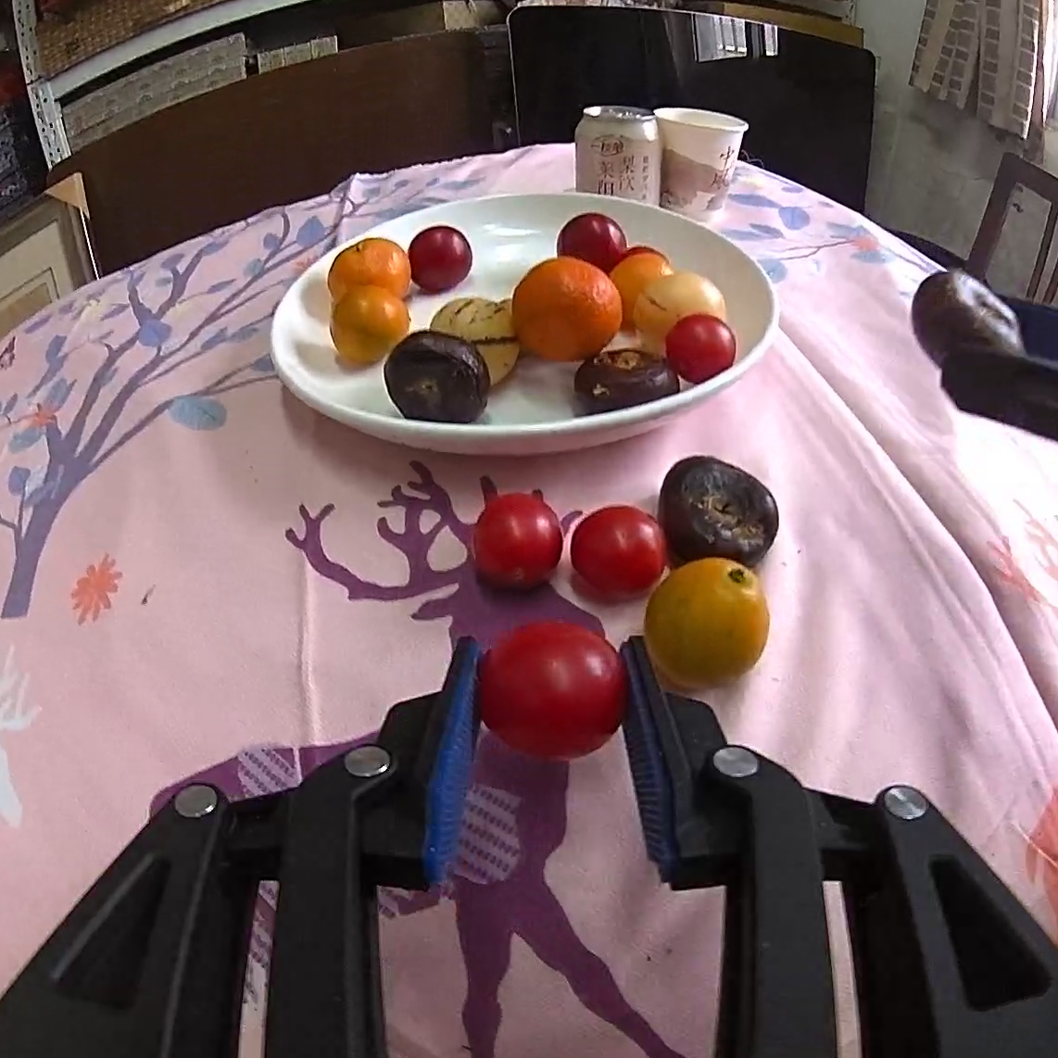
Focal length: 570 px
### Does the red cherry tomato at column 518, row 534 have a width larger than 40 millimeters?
nope

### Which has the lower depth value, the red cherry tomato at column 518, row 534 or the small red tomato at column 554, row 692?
the small red tomato

